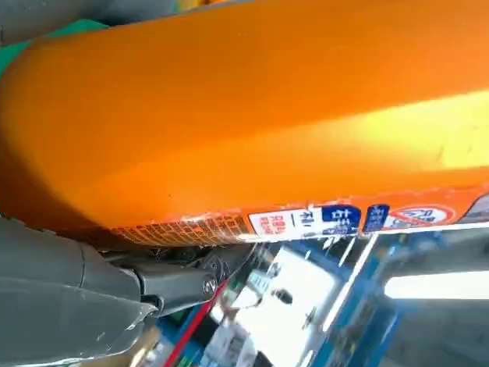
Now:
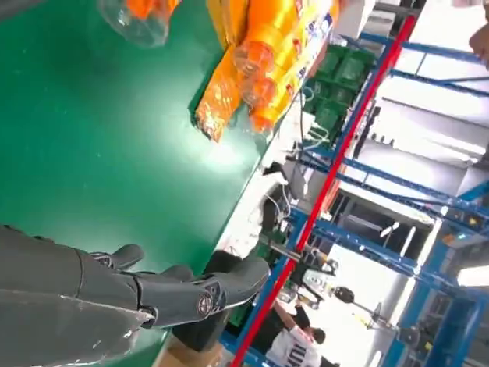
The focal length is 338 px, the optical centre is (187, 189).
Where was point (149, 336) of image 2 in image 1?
hidden
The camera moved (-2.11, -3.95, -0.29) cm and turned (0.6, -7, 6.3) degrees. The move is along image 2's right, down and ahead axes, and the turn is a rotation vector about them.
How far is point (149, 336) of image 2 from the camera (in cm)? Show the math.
In image 1: hidden, so can't triangulate
Depth ≈ 74.4 cm
